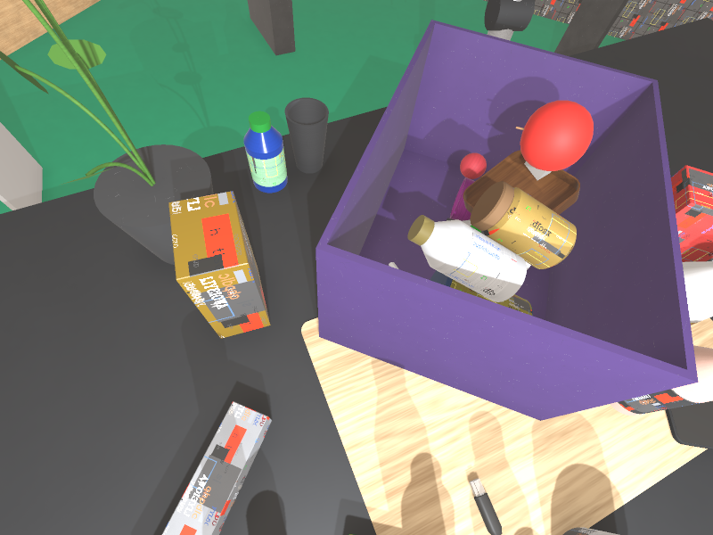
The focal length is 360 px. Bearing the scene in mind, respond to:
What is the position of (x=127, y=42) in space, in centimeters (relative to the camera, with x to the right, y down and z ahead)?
(-121.5, -119.1, 190.2)

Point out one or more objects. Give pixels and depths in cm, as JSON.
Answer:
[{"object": "bottle", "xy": [470, 257], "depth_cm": 36.8}, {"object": "jar", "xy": [523, 226], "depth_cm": 39.2}, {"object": "plug", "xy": [486, 507], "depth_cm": 38.9}]

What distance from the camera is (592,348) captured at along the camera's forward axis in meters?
0.273

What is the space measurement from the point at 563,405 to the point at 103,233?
65.1 cm

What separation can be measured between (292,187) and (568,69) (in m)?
0.430

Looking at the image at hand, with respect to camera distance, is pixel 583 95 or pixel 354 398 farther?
pixel 583 95

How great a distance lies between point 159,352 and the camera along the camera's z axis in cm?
45.8

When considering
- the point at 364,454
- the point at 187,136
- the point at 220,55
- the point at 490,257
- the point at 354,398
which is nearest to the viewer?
the point at 490,257

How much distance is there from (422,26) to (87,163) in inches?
78.43

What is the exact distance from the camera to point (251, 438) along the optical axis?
383 mm

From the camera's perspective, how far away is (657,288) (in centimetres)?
32.3

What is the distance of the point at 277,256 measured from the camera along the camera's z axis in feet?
1.778

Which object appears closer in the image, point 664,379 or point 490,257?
point 664,379

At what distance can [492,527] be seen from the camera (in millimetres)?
381

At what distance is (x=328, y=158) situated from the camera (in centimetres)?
65.2

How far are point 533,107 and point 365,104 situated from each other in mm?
1411

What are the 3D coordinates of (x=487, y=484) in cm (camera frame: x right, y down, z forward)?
(15.1, 24.9, 41.2)

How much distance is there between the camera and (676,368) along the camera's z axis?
26.5 centimetres
